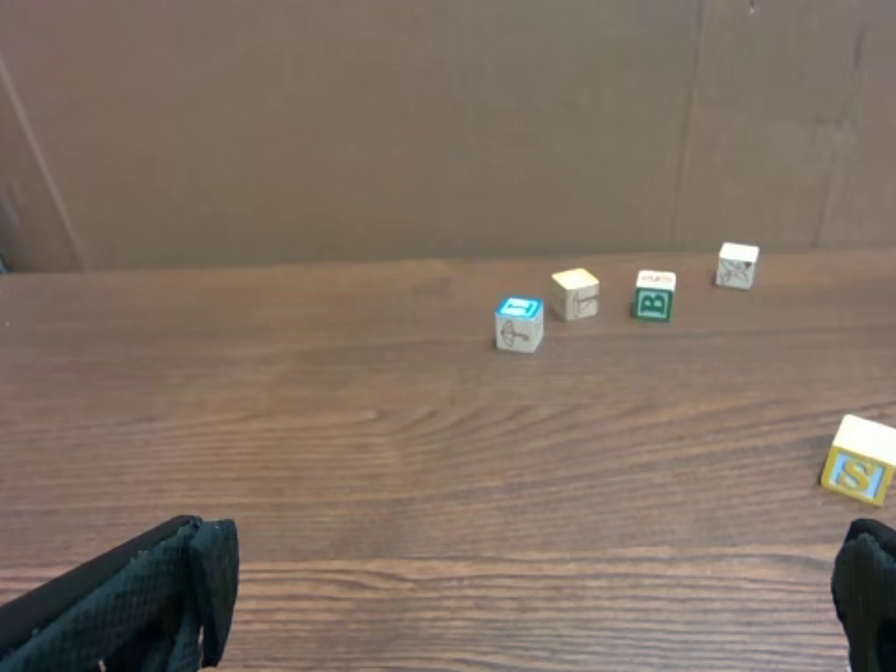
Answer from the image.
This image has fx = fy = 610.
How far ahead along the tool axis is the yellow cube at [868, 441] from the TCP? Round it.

Moving straight along its axis, the tool tip reaches the level of the yellow cube at [868, 441] after 7 inches.

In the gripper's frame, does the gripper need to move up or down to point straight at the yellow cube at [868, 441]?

In the end effector's frame, the vertical direction toward the yellow cube at [868, 441] is down.

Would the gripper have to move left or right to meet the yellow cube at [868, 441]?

In this image, the yellow cube at [868, 441] sits on the gripper's right.

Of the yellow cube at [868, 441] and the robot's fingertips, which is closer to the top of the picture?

The yellow cube at [868, 441] is closer to the top edge than the robot's fingertips.

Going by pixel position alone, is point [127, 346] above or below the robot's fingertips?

Point [127, 346] appears above the robot's fingertips in the image.

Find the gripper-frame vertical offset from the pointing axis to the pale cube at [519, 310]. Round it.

For the arm to point straight at the pale cube at [519, 310], its up/down shift in the end effector's frame is 4 inches down.

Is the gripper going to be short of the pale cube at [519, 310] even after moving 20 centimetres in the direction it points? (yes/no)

yes

